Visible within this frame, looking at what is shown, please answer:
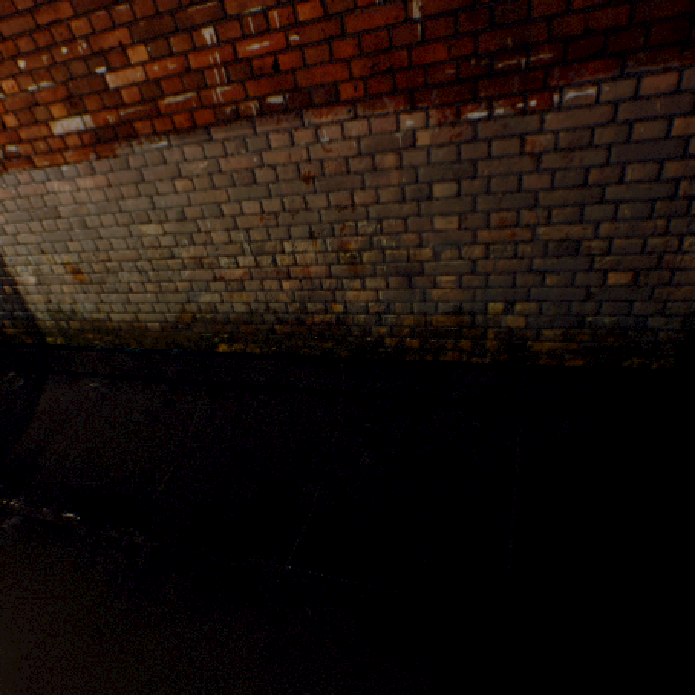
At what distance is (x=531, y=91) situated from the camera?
8.39 feet

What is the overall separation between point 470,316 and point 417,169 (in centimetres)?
97

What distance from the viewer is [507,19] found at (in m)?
2.43

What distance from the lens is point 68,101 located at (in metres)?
3.29

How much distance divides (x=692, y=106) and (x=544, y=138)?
1.96ft

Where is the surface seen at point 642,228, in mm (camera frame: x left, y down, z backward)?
(-1511, -591, -2729)

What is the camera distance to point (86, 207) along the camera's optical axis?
3.74 meters

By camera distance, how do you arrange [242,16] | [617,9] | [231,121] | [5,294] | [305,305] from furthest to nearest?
[5,294]
[305,305]
[231,121]
[242,16]
[617,9]

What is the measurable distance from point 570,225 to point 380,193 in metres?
1.06

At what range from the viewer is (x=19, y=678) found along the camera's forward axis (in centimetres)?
255

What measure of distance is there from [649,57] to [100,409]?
4.47m

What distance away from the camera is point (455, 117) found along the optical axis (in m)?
2.71

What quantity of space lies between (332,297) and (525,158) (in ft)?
4.70

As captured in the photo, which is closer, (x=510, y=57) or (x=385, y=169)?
(x=510, y=57)

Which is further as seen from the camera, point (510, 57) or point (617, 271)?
point (617, 271)

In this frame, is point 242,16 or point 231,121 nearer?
point 242,16

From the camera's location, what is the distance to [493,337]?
3301 mm

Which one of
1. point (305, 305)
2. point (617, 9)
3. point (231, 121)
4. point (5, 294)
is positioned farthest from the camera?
point (5, 294)

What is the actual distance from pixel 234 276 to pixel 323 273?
714 millimetres

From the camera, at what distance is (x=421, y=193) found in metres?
2.96

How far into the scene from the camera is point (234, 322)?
3903mm

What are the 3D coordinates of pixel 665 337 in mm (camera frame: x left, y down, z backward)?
(-1817, -35, -2978)

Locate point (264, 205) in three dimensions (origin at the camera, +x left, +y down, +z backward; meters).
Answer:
(0.56, -0.90, -3.29)
